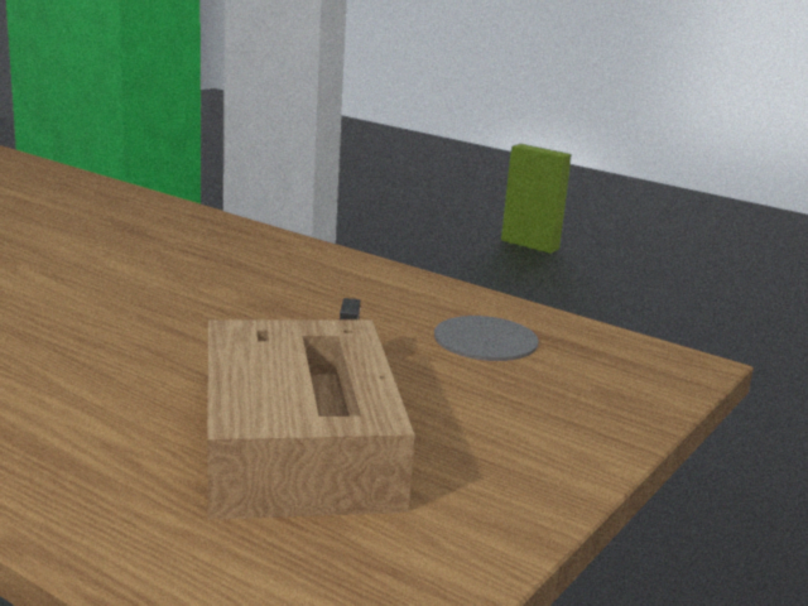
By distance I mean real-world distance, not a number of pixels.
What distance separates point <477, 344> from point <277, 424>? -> 32.8cm.
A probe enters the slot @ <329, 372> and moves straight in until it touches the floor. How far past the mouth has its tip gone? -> 3.4cm.
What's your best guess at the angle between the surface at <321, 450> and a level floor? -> 90 degrees.
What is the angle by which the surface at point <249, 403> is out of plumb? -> 90 degrees.
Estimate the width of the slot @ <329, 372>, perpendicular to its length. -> 2.9cm.
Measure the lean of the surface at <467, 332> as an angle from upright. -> 90 degrees.
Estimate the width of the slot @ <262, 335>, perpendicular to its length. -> 0.9cm.
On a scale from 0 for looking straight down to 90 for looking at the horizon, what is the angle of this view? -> 69 degrees.
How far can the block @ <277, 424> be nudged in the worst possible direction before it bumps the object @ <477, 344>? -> 10.9cm.
